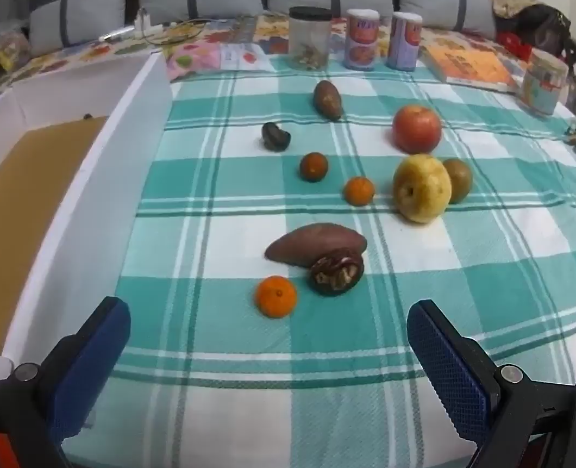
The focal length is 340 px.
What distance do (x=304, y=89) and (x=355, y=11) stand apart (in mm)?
207

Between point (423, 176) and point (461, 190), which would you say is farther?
point (461, 190)

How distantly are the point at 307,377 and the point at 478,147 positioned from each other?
411mm

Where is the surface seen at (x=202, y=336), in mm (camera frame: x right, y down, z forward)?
(-68, 84, 256)

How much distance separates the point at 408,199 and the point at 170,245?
9.48 inches

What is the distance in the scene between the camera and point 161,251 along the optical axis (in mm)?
312

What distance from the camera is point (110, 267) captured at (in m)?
0.270

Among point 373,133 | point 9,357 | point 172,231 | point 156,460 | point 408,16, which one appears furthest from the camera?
point 408,16

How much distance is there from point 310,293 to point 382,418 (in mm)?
123

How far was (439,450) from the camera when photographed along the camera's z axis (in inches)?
7.52

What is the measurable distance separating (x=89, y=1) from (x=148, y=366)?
1551 mm

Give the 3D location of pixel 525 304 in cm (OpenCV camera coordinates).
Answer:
(23.5, 7.4, 26.7)

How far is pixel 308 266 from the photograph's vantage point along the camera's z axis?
0.293 meters

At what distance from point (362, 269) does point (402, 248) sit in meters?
0.071

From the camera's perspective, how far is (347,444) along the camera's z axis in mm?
201

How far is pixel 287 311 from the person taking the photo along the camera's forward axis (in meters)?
0.261

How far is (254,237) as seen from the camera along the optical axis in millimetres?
325

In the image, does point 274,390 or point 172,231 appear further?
point 172,231

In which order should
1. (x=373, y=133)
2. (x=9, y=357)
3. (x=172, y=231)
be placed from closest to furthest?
(x=9, y=357) → (x=172, y=231) → (x=373, y=133)

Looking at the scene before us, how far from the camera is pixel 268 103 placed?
50.1cm

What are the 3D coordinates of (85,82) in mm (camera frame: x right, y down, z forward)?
(-332, -244, 435)

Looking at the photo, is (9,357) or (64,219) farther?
(64,219)

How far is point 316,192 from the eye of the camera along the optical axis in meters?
0.367
